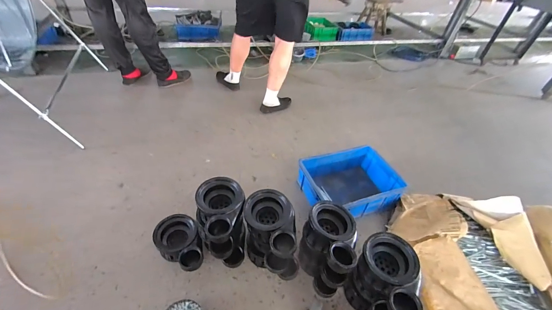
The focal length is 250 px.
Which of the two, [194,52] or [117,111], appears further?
[194,52]

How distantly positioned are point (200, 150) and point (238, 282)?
67.1 centimetres

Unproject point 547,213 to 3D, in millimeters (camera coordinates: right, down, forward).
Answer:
(1023, 221, 941)

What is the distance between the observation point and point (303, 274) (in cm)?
87.5

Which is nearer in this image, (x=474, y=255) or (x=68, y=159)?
(x=474, y=255)

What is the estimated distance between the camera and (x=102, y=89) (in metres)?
1.516

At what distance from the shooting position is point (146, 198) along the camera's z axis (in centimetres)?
105.7

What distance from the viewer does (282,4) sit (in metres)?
1.242

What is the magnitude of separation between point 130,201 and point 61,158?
0.417m

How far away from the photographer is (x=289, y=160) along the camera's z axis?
131.4 centimetres

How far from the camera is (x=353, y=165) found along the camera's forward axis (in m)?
1.213

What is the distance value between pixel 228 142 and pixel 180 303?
791 millimetres

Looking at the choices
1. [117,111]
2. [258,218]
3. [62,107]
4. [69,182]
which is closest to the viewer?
[258,218]

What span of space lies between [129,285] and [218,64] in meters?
1.597

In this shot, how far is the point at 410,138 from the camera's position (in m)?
1.389

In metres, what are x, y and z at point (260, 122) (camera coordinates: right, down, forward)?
(-0.093, -0.194, 1.502)

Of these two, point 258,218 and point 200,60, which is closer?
point 258,218

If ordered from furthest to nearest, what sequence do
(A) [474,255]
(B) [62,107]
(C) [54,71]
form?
(C) [54,71], (B) [62,107], (A) [474,255]

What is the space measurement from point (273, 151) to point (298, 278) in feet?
2.175

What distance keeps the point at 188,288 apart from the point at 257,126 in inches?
36.12

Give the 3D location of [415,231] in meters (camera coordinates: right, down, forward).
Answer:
(0.525, 0.288, 0.939)

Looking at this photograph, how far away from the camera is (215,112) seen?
1538 millimetres

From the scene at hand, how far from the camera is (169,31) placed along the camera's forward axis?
95.54 inches
